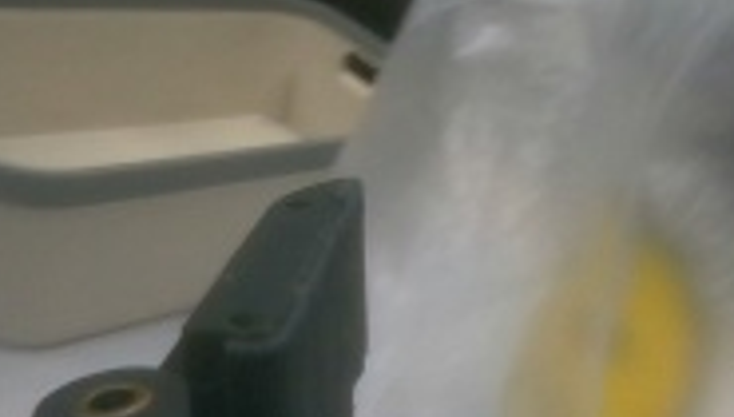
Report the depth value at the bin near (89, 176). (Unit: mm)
I'd estimate 337 mm.
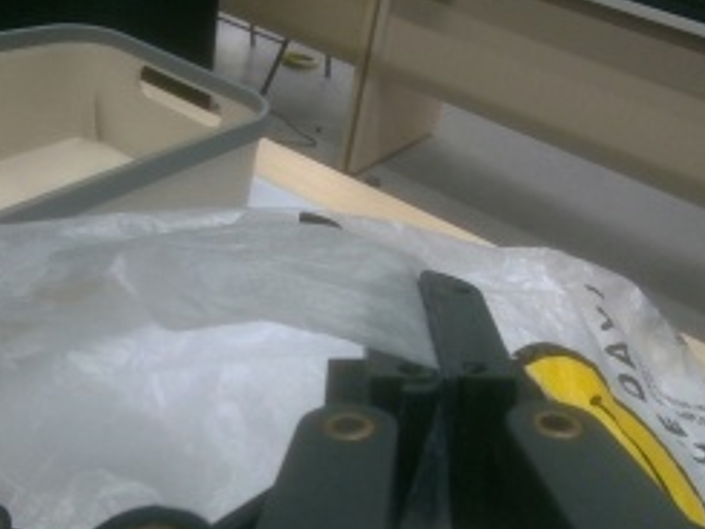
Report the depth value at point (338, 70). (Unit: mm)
I'd estimate 2675 mm.
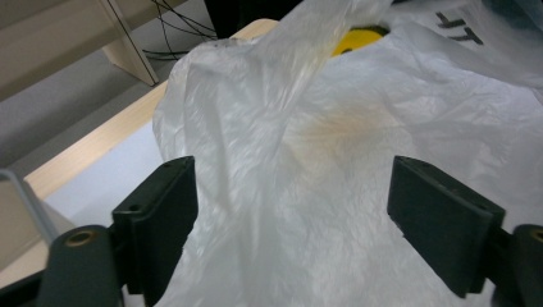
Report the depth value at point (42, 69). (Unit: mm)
I'd estimate 1273 mm.
